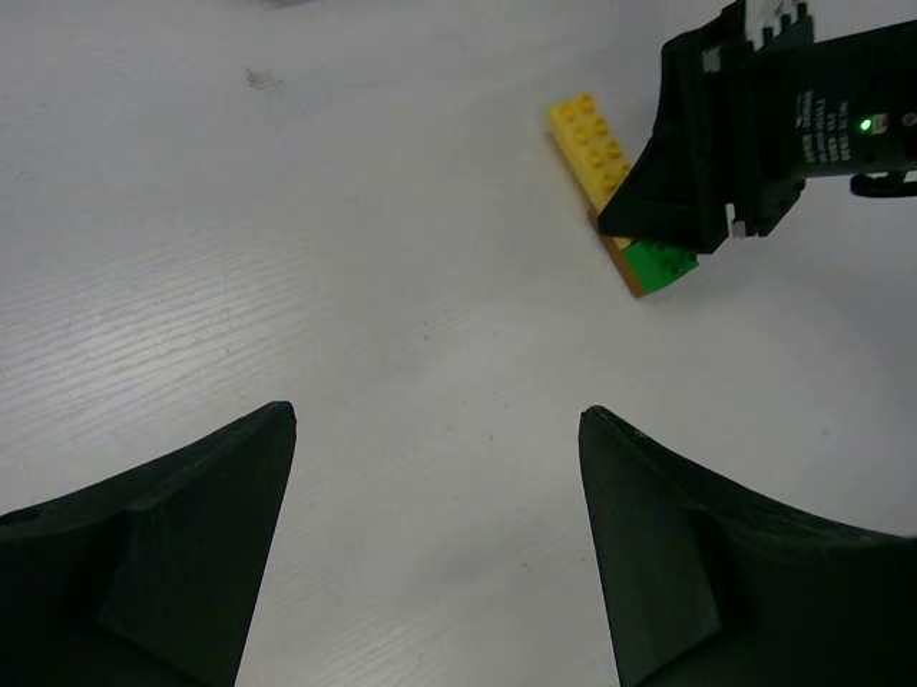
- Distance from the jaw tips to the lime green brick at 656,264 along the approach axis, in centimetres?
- 16.7 cm
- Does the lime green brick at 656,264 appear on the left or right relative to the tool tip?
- right
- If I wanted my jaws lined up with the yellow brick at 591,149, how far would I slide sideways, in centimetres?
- 8.6 cm right
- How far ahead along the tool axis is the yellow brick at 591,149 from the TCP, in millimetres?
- 223 mm
